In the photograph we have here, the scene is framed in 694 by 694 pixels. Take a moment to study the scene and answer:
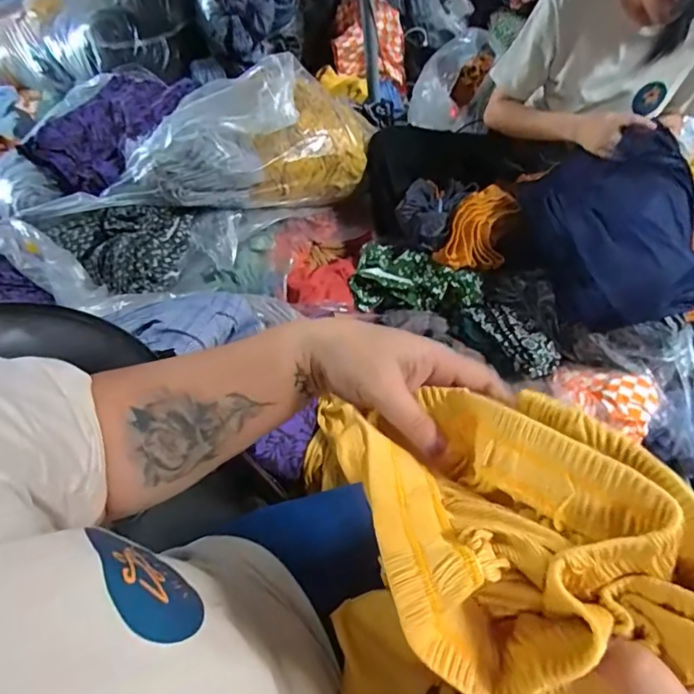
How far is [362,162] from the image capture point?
1204 mm

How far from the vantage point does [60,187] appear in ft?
3.832

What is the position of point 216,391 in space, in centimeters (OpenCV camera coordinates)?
(-8.4, 2.9, 31.6)

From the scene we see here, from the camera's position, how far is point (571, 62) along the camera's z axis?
105.3cm

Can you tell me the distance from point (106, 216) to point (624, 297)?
1.082 m

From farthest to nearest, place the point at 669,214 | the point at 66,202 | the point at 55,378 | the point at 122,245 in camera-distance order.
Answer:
the point at 66,202 → the point at 122,245 → the point at 669,214 → the point at 55,378

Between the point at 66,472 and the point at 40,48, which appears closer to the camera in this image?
the point at 66,472

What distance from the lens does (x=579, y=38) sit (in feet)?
3.354

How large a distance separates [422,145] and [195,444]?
1120 mm

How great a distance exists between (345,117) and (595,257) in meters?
0.659

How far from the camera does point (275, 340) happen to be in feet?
1.042

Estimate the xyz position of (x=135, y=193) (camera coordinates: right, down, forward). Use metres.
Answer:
(-0.459, -0.333, 1.059)

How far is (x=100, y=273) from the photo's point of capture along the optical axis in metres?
1.027

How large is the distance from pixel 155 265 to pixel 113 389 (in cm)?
79.2

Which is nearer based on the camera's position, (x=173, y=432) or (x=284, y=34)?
(x=173, y=432)

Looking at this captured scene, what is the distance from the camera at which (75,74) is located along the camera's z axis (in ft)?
5.208

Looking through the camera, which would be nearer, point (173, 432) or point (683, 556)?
point (683, 556)

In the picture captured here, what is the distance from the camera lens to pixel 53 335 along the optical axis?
1.231 ft

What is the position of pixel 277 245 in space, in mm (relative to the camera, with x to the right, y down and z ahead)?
(-184, -267, 1290)

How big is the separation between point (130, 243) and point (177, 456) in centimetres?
82.9

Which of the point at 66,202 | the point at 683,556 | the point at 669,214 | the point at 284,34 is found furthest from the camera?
the point at 284,34

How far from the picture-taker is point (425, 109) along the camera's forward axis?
1.492 metres

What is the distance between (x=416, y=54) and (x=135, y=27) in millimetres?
931
